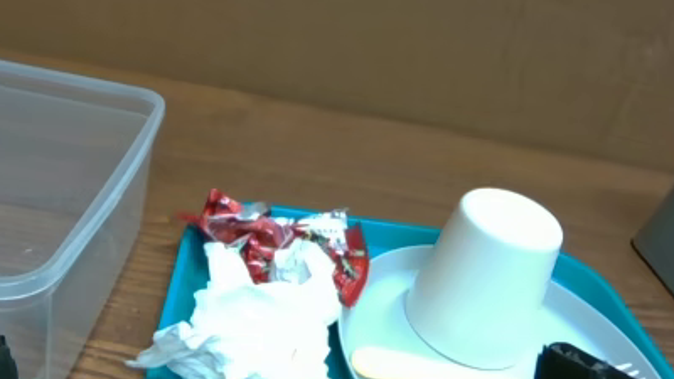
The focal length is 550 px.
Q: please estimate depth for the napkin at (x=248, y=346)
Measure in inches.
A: About 9.6 inches
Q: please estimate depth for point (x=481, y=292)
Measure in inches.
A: About 12.2 inches
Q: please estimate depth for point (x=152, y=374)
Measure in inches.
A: About 10.1 inches
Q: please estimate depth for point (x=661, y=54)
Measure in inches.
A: About 23.8 inches
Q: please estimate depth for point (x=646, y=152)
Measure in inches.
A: About 26.2 inches
